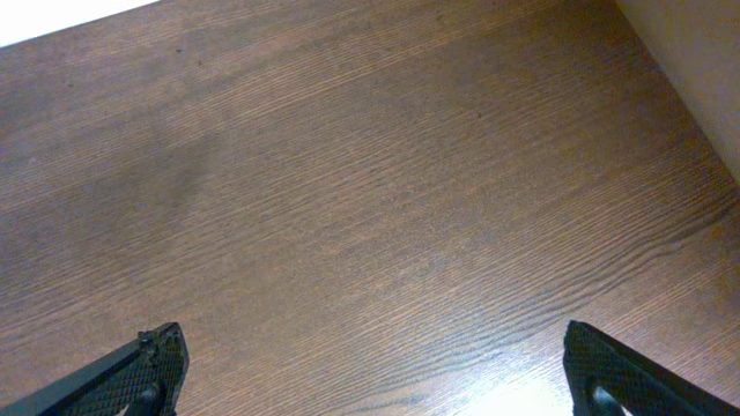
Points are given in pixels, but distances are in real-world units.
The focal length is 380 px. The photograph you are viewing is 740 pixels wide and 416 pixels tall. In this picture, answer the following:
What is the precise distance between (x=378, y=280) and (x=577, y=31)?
13.04 inches

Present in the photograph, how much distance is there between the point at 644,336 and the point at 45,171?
52.5cm

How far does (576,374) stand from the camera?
0.085 metres

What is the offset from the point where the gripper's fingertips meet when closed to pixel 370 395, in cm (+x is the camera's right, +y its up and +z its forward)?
(0.3, -11.2, 19.5)

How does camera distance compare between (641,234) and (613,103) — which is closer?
(641,234)

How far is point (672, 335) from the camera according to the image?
32.2 centimetres

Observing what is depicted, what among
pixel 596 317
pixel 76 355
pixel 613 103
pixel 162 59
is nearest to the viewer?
pixel 76 355

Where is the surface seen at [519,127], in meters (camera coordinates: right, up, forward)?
(0.145, 0.075, 0.355)

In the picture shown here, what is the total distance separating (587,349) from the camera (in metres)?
0.081

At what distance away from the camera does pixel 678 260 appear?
13.31 inches

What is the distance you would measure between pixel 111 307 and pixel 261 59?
246 mm

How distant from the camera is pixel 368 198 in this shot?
0.326 m

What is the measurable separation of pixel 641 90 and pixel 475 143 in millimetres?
190

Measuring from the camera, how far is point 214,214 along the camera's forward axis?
31.2 cm

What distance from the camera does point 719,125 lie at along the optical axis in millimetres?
360

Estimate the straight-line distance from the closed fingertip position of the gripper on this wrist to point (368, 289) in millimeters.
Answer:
216

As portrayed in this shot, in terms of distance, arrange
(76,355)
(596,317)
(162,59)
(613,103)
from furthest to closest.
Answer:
1. (613,103)
2. (162,59)
3. (596,317)
4. (76,355)

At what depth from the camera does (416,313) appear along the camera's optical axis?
307 millimetres

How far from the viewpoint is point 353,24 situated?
0.366 metres

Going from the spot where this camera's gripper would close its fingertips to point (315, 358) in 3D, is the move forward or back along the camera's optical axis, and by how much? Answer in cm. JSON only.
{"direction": "forward", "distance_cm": 19.8}

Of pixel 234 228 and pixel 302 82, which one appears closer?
pixel 234 228

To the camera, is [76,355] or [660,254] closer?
[76,355]

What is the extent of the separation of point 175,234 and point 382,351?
0.193m

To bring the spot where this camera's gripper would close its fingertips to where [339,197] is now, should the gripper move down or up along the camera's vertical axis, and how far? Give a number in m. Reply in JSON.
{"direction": "up", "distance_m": 0.043}

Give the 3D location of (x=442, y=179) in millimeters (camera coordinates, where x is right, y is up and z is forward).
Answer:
(68, 24, 336)

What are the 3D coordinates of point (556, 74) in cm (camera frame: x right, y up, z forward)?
(19.0, 13.2, 37.3)

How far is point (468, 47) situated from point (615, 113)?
0.523 feet
